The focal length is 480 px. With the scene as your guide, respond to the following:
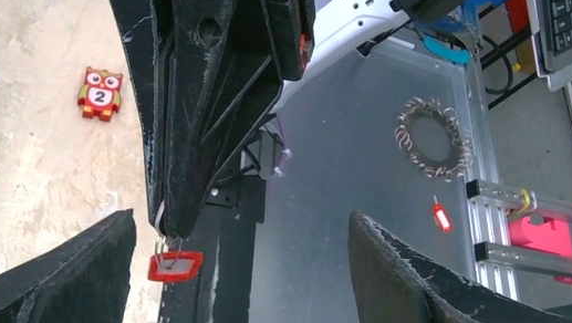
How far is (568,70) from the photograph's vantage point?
0.594 m

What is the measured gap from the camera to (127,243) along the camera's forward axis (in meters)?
0.138

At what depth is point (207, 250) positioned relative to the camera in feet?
2.031

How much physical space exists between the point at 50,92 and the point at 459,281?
0.632 metres

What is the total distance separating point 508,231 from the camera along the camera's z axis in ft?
2.894

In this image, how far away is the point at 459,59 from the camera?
1.009m

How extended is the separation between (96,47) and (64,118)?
0.124 meters

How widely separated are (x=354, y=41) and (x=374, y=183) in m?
0.326

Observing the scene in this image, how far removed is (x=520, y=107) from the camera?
2.529 metres

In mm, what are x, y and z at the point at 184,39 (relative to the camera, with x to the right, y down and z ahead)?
(-34, -40, 153)

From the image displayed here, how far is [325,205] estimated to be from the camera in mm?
727

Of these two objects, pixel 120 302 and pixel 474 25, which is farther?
pixel 474 25

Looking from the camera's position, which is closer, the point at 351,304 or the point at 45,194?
the point at 45,194

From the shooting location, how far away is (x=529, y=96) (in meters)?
2.605

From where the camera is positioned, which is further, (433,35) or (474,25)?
(474,25)

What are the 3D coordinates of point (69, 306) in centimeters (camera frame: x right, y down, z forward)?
(-4.4, 2.9, 9.5)

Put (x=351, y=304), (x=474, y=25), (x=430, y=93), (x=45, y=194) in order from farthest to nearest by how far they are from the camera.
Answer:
(x=474, y=25)
(x=430, y=93)
(x=351, y=304)
(x=45, y=194)

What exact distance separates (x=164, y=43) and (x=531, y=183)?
2.493m

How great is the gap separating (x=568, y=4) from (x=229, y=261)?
20.66 inches

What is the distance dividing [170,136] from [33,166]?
0.484 meters

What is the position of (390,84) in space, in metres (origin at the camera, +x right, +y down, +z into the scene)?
(0.192, -0.144, 0.886)

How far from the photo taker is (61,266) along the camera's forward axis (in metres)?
0.095

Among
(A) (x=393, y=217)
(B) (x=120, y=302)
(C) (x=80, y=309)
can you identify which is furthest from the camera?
(A) (x=393, y=217)
